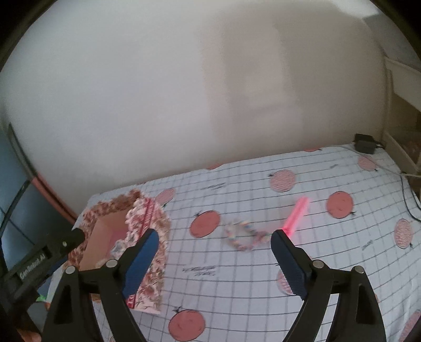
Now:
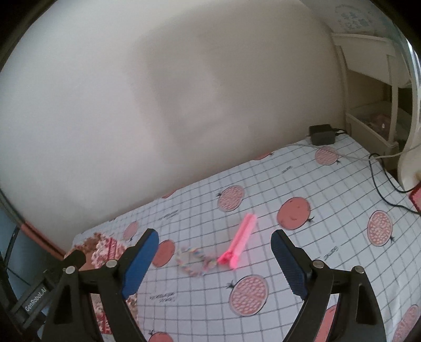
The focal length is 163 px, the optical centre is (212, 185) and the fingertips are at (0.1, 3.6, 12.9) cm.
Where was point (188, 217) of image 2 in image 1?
[237, 191]
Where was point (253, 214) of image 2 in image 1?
[306, 198]
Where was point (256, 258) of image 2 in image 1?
[306, 239]
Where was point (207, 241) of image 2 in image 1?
[258, 216]
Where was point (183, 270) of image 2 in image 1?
[229, 243]
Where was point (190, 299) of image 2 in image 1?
[234, 274]
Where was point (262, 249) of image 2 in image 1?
[312, 231]
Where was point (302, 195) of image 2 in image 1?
[347, 190]
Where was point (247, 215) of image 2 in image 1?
[301, 198]
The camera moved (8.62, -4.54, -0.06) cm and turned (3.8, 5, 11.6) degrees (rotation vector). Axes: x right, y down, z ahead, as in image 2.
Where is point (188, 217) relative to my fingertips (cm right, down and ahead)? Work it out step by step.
Same point in image 1: (237, 191)
Lens distortion: small
With the camera's turn undone = (237, 191) rotated by (-3.8, -5, -11.6) degrees = (225, 198)
Parallax in x = 225 - 188 = 37 px
Pixels from centre = 225 - 212 = 13 px
Depth = (focal length * move right - pixels from centre * move ahead) / parallax = (163 * 8.62 - 13 * (-0.06)) / 37 = (1405.06 - (-0.78)) / 37 = 1405.84 / 37 = 38.0 cm
Right of the camera ~ -5.8 cm
Down from the camera ~ 7.7 cm
Offset = (right, down, depth) - fingertips = (-5.8, 7.7, 38.0) - (0.1, 3.6, 12.9) = (-5.9, 4.1, 25.1) cm
Is that point where the fingertips would close? no
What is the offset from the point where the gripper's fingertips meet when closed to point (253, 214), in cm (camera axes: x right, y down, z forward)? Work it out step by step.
Same point in image 1: (306, 198)
Lens distortion: too large to triangulate
Depth ~ 28.8 cm
Right of the camera ~ 7.4 cm
Down from the camera ~ 5.3 cm
Offset = (right, down, depth) - fingertips = (7.4, 5.3, 28.8) - (0.1, 3.6, 12.9) = (7.3, 1.7, 15.9) cm
Is that point where the fingertips would close? no
